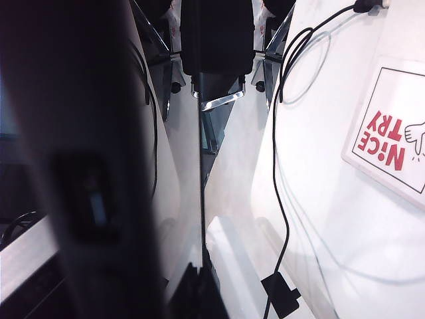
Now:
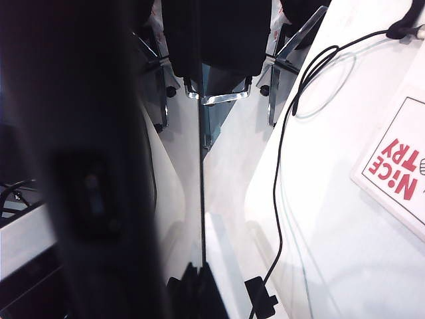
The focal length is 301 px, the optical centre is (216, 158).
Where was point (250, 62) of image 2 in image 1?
[239, 61]
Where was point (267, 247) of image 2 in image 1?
[278, 241]
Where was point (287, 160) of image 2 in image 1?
[283, 151]
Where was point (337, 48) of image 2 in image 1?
[310, 30]
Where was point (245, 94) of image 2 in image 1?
[240, 93]
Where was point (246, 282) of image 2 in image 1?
[263, 280]
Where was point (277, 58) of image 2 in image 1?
[266, 53]
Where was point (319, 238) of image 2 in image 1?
[324, 223]
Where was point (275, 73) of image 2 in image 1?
[267, 67]
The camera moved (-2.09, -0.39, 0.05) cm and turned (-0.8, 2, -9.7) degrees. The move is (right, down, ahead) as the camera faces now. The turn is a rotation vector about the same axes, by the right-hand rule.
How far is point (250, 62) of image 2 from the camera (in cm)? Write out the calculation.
Same point in image 1: (239, 61)
Lens distortion: small
With the camera's turn undone = (239, 61) rotated by (0.8, -2, 9.7) degrees = (245, 61)
Shift in x = 245 - 250 = -5 px, too small to triangulate
Depth ~ 147.6 cm
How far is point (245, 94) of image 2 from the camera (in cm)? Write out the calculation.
Same point in image 1: (240, 93)
Lens distortion: small
With the camera's turn undone = (240, 93) rotated by (0.8, -2, 9.7) degrees = (241, 93)
Shift in x = 241 - 245 = -4 px, too small to triangulate
Depth ~ 162.8 cm
